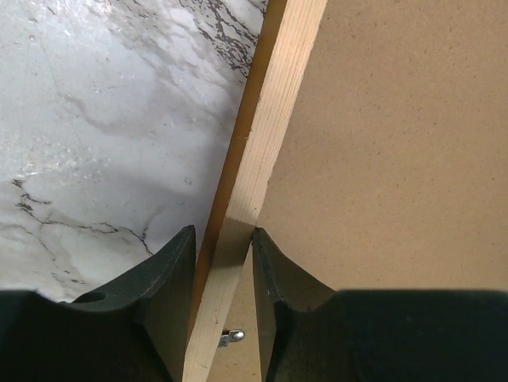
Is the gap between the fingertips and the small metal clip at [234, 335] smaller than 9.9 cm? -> yes
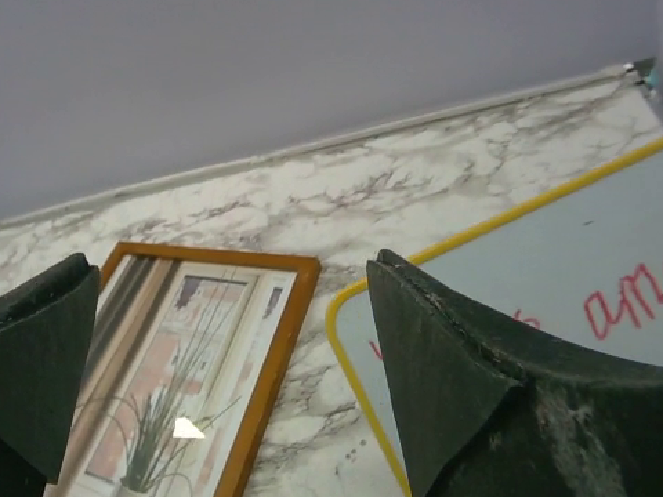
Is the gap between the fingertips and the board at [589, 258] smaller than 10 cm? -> no
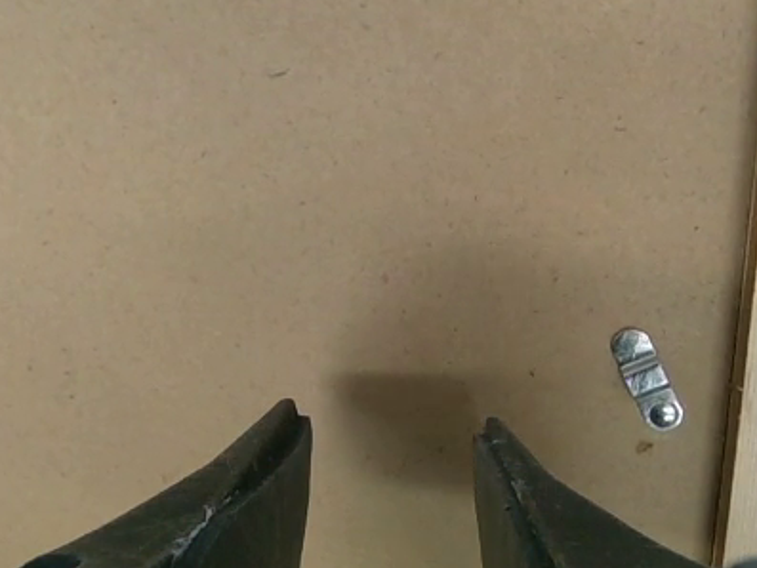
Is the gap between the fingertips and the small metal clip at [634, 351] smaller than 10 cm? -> yes
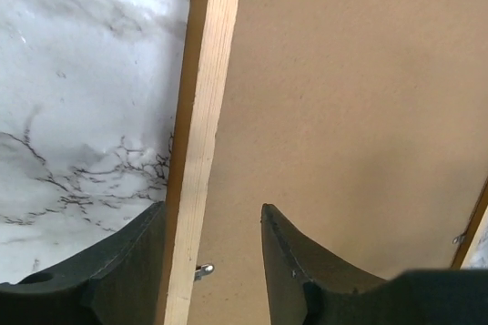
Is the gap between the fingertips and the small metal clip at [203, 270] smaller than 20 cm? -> yes
